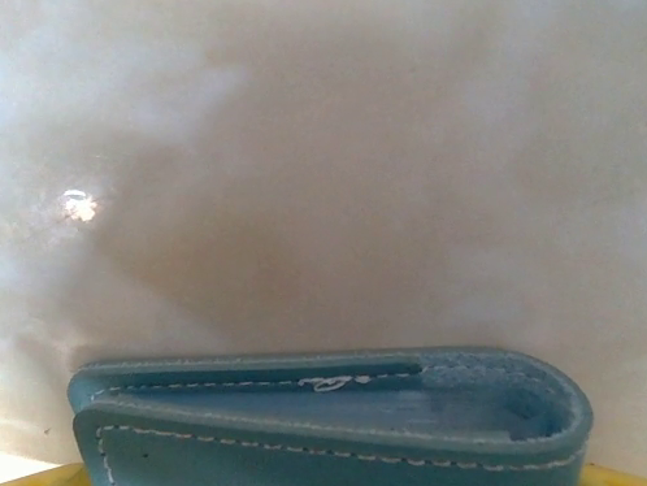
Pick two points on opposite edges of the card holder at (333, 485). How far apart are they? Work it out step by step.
True span ≈ 6.9 cm
Opposite edges: (90, 474), (580, 474)
Span in the image = 580 − 90 = 490 px
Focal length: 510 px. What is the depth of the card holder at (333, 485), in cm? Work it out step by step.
Distance = focal length × true span / span in the image = 510 × 6.9 / 490 = 7.2 cm
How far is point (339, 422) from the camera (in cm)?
7.2
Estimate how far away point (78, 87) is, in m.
0.064
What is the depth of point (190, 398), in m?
0.078
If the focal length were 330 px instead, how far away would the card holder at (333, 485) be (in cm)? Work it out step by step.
Distance = focal length × true span / span in the image = 330 × 6.9 / 490 = 4.6 cm
